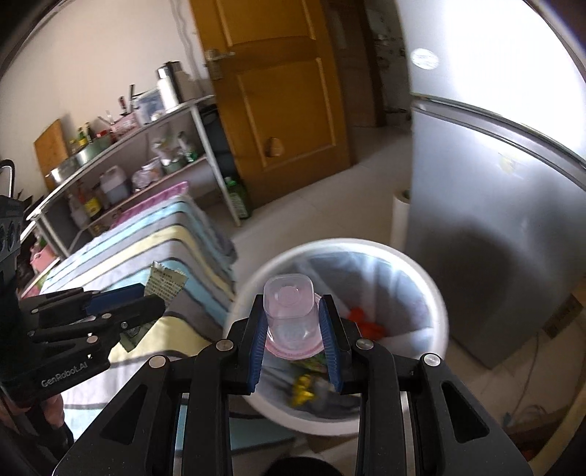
Q: Distance between the wooden door near (278, 92) and the bin near (436, 293) please
Roughly is fine.
A: 124 cm
Q: How far is the wrapper near (167, 282) from where the picture was taken? Roughly is fine.
A: 15 cm from the camera.
Q: quick q: the metal shelf near (139, 161) under 90 cm from the cam?
A: No
Q: How far into the scene is the wooden door near (278, 92), counting from the camera? Roughly is fine.
A: About 103 cm from the camera.
Q: How far into the scene is the bin near (436, 293), counting from the camera? Roughly is fine.
A: Estimated at 21 cm.
Q: The spot at pixel (441, 293) is how far from the camera? Roughly is fine.
A: That's 52 cm.
Q: Which is closer to where the photo was taken from, the spot at pixel (438, 340) or the spot at pixel (372, 343)?
A: That's the spot at pixel (372, 343).
Q: What's the extra depth of the spot at pixel (237, 157) beyond the spot at pixel (174, 352)? Roughly is fine.
A: Roughly 96 cm farther from the camera.
